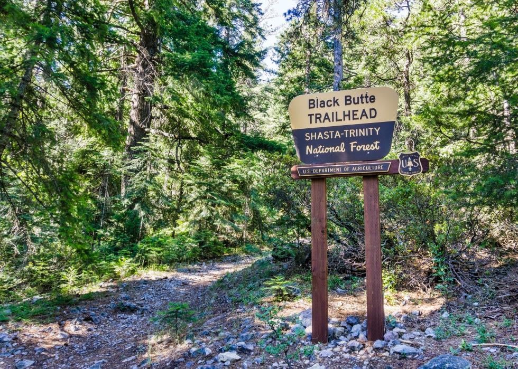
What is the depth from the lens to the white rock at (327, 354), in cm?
390.4
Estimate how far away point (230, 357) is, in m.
4.035
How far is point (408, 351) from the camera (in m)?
3.680
